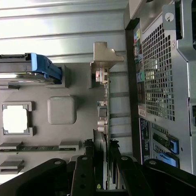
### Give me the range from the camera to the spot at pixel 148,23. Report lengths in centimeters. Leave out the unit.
24.2

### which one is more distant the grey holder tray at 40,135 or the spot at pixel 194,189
grey holder tray at 40,135

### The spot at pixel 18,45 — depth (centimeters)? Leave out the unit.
30.2

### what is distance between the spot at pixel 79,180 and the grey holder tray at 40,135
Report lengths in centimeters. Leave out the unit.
24.8

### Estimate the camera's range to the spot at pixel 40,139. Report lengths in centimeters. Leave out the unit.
30.2

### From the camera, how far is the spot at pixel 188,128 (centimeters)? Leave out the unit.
14.9

